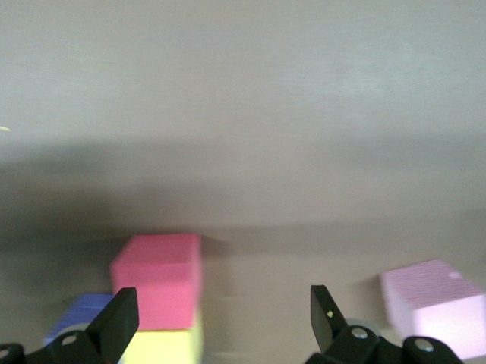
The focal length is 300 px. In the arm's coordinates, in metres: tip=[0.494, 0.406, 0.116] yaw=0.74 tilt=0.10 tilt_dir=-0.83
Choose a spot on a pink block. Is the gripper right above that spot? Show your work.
Pink block: at (157, 265)
Going straight down, the gripper lands at: (232, 219)
Error right in the image ≈ -0.055 m
Error up in the image ≈ -0.015 m
Image right, in the arm's axes = (cos(yaw), sin(yaw)) = (cos(0.74), sin(0.74)) = (0.738, 0.674)
Image up, in the arm's axes = (-sin(yaw), cos(yaw)) = (-0.674, 0.738)
Move = error right · image right + error up · image up = -0.055 · (0.738, 0.674) + (-0.015) · (-0.674, 0.738) = (-0.030, -0.048) m
New position = tip + move = (0.494, 0.406) + (-0.030, -0.048) = (0.464, 0.358) m
Distance to move = √((-0.030)² + (-0.048)²) = 0.057 m
Lined up (within 0.02 m)? 0.057 ≥ 0.02, so no
